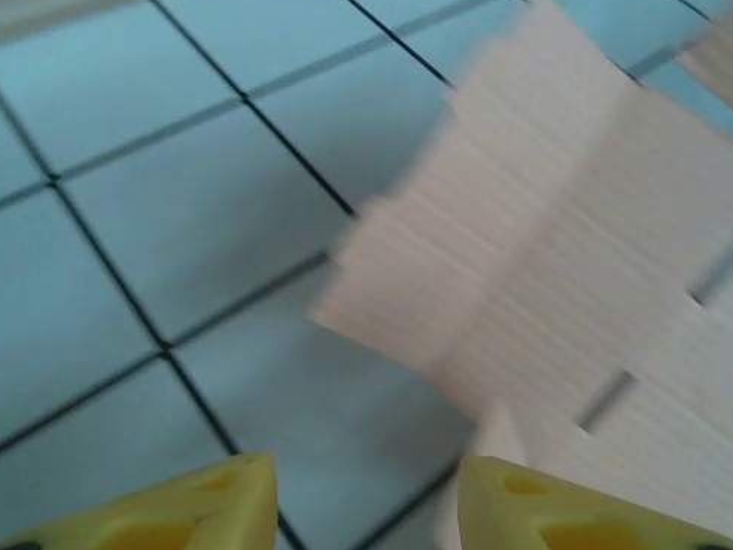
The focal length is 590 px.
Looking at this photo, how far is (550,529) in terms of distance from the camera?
2.78 inches

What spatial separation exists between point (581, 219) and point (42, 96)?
26.2cm

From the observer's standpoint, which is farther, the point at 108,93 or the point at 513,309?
the point at 108,93

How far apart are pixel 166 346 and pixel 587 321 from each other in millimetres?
152

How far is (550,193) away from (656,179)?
0.026 meters

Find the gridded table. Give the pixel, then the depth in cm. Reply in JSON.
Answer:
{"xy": [66, 279], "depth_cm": 23.4}

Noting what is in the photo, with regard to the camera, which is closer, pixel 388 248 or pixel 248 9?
pixel 388 248

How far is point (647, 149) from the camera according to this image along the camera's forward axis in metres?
0.147

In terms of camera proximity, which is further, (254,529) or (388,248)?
(388,248)

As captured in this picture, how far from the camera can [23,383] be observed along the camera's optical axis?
210mm

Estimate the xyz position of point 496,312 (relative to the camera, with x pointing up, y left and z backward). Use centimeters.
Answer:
(-1.0, -3.4, -15.7)

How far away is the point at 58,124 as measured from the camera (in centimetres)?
27.6

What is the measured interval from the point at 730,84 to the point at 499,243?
0.065 m

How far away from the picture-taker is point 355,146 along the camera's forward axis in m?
0.290

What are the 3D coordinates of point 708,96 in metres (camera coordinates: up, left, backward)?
(0.105, -0.201, -0.345)

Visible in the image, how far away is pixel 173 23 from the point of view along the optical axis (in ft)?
1.061

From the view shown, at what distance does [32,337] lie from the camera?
21.9cm

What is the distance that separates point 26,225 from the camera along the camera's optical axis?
0.244 metres
